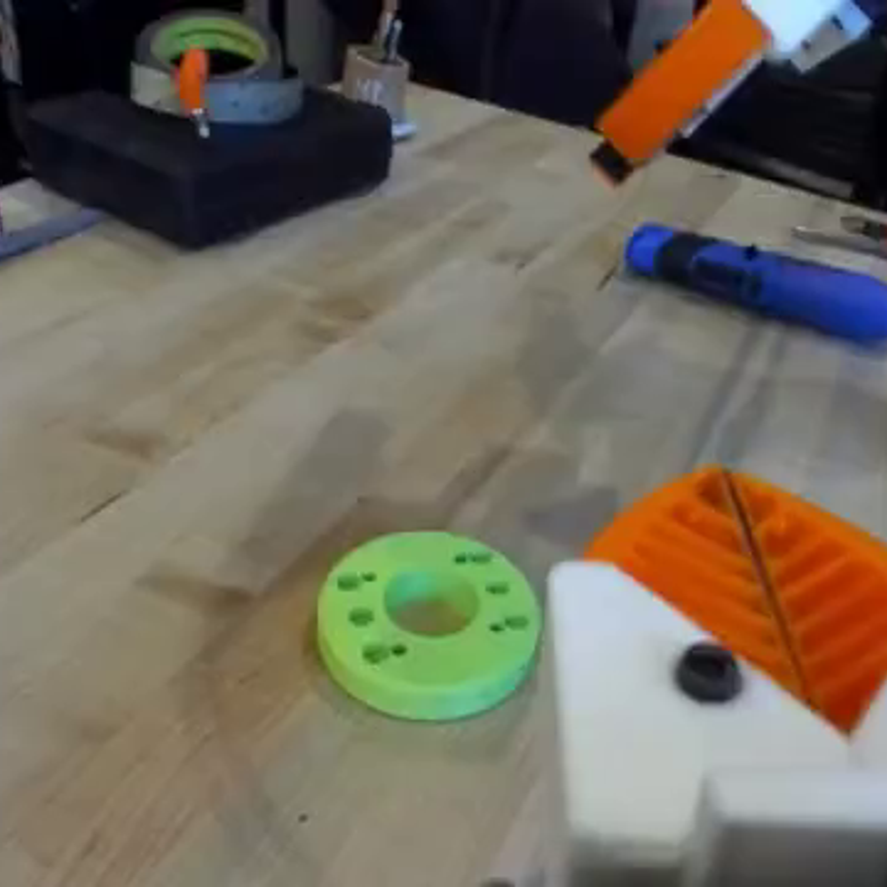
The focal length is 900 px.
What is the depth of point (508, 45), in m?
1.62
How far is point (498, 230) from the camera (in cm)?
72.4
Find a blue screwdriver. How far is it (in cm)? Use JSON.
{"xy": [774, 279], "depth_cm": 64.1}
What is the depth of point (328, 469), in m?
0.45
